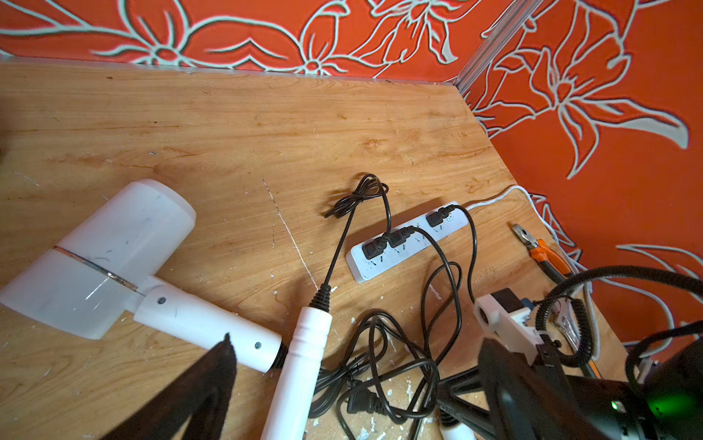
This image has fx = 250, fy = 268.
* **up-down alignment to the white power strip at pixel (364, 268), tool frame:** It's 4 inches down.
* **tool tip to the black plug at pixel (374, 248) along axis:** 8 inches.
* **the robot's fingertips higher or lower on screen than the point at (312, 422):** Higher.
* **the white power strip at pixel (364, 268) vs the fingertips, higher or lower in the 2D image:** Higher.
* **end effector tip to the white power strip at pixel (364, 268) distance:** 9 inches.
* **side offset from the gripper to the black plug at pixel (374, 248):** 1 inch to the right.
